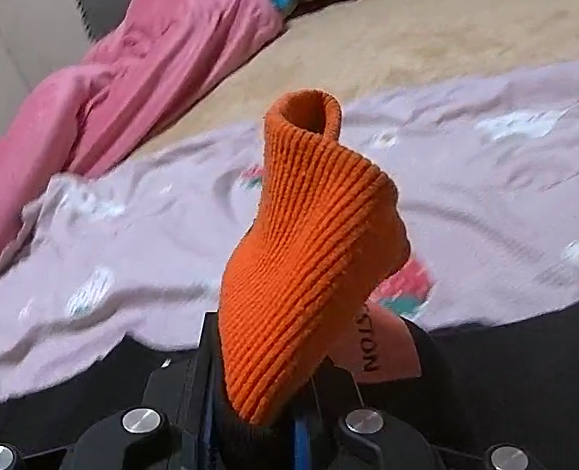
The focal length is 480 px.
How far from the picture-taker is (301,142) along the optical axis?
8.4 cm

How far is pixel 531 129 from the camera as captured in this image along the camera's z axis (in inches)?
16.86

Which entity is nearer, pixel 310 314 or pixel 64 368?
pixel 310 314

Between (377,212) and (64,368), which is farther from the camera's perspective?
(64,368)

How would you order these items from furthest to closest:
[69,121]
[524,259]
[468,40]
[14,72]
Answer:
[14,72] → [69,121] → [468,40] → [524,259]

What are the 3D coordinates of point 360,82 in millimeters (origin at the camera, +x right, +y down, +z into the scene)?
(121, -252, 762)

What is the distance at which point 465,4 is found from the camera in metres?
0.962

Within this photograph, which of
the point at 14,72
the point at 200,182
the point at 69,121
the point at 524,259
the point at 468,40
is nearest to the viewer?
the point at 524,259

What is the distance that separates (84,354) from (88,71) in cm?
86.4

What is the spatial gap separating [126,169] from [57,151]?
20.0 cm

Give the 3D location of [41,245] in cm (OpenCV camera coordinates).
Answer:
(-38.2, 2.0, 66.7)

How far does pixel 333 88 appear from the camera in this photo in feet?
2.588

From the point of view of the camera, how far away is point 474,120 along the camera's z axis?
0.479 metres

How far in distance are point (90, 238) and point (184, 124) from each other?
467mm

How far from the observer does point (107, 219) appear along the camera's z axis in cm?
61.1

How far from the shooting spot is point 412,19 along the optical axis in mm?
996

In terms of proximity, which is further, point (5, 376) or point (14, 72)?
point (14, 72)

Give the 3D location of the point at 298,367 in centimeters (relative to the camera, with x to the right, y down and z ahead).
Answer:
(0.2, 2.3, 8.0)

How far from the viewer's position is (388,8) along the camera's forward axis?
117.2cm

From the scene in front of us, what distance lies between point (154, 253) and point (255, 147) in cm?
22.8

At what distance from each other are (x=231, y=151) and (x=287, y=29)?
87.8 centimetres

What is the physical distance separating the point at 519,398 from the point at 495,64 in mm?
568

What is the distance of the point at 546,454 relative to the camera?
0.616 feet
